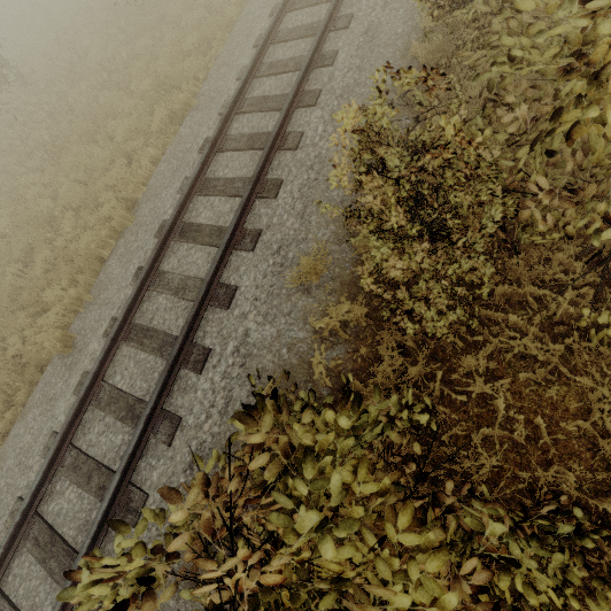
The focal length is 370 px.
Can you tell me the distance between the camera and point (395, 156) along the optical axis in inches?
117

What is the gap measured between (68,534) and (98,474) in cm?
86

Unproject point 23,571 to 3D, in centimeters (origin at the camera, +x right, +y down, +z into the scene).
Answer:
(-404, 381, 571)

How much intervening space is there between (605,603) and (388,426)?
1816 mm

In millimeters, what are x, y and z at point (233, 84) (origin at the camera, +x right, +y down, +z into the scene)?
(-1626, -5079, 8238)

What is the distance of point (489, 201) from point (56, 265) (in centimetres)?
964

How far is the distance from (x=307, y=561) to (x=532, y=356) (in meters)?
3.64

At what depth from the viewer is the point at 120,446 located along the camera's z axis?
228 inches

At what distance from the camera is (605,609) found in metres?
2.53

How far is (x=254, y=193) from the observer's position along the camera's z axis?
21.1 feet

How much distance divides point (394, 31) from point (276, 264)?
206 inches

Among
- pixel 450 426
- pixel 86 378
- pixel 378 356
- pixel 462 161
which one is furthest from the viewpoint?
pixel 86 378

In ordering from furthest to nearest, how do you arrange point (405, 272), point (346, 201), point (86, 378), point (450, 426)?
1. point (86, 378)
2. point (346, 201)
3. point (450, 426)
4. point (405, 272)

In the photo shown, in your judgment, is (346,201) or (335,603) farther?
(346,201)

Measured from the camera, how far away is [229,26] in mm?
10687

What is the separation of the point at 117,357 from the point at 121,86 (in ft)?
31.6

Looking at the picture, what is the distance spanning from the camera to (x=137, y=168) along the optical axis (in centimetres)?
953

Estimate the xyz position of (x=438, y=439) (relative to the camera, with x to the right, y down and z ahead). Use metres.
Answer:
(1.64, 1.63, 4.54)

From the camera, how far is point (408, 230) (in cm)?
262

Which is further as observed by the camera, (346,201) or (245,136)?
(245,136)

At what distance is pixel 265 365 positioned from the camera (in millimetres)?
5344

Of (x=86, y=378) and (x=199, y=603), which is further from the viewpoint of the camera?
(x=86, y=378)

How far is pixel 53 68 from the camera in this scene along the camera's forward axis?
15.0 metres
